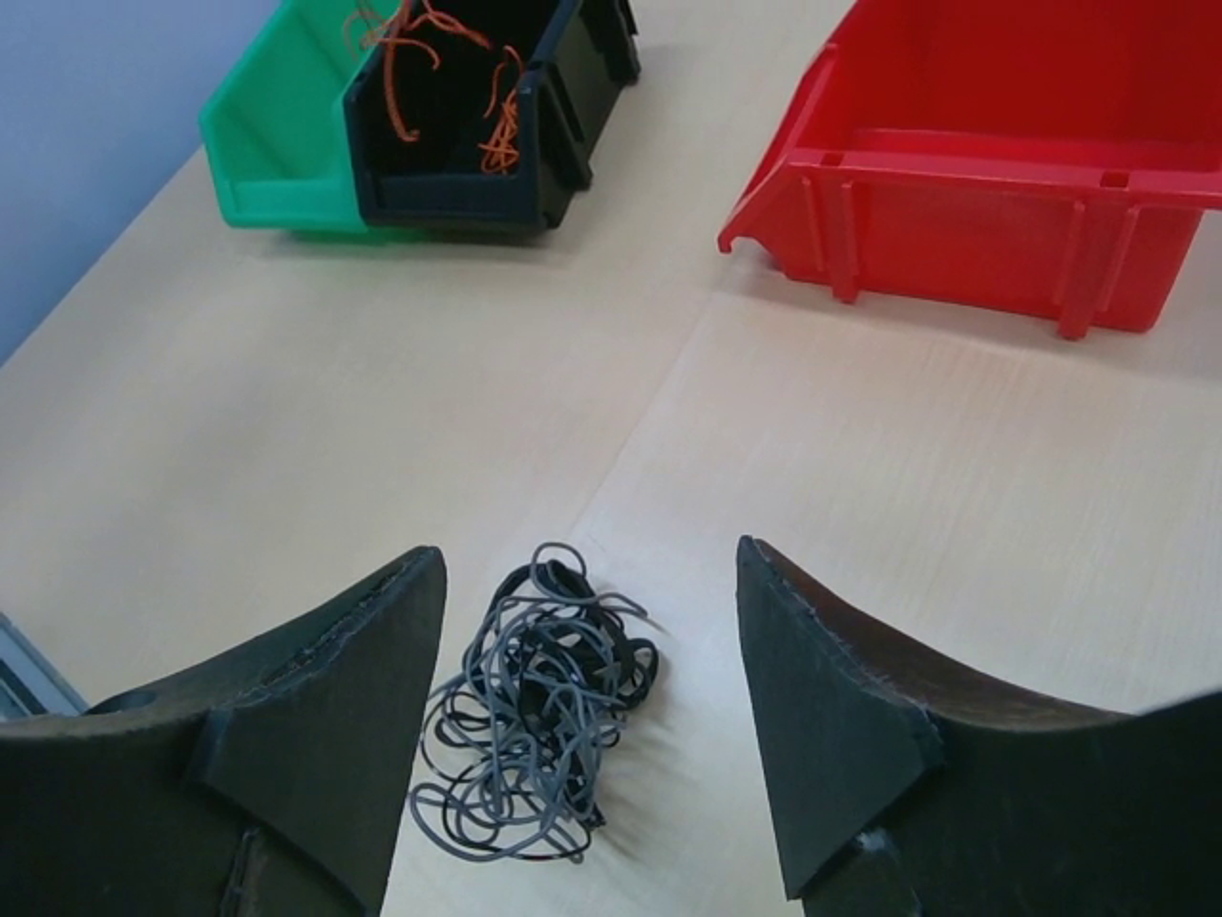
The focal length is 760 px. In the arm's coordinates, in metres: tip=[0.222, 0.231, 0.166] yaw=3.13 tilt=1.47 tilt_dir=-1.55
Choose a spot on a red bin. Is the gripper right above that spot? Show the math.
Red bin: at (978, 195)
Spot straight below the gripper: (742, 735)
Error right in the image ≈ 0.112 m
Error up in the image ≈ 0.148 m
Image right, in the arm's axes = (cos(yaw), sin(yaw)) = (cos(3.13), sin(3.13)) = (-1.000, 0.012)
Image up, in the arm's axes = (-sin(yaw), cos(yaw)) = (-0.012, -1.000)
Move = error right * image right + error up * image up = 0.112 * (-1.000, 0.012) + 0.148 * (-0.012, -1.000) = (-0.114, -0.147) m
Goal = tip + move = (0.222, 0.231) + (-0.114, -0.147) = (0.108, 0.084) m
Distance to move = sqrt((-0.114)^2 + (-0.147)^2) = 0.186 m
Lined up (within 0.02 m)? 0.186 >= 0.02, so no
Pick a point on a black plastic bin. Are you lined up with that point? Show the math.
Black plastic bin: at (575, 46)
Spot straight below the gripper: (742, 735)
Error right in the image ≈ -0.036 m
Error up in the image ≈ 0.332 m
Image right, in the arm's axes = (cos(yaw), sin(yaw)) = (cos(3.13), sin(3.13)) = (-1.000, 0.012)
Image up, in the arm's axes = (-sin(yaw), cos(yaw)) = (-0.012, -1.000)
Move = error right * image right + error up * image up = -0.036 * (-1.000, 0.012) + 0.332 * (-0.012, -1.000) = (0.032, -0.332) m
Goal = tip + move = (0.222, 0.231) + (0.032, -0.332) = (0.254, -0.101) m
Distance to move = sqrt(0.032^2 + (-0.332)^2) = 0.334 m
Lined up (within 0.02 m)? 0.334 >= 0.02, so no
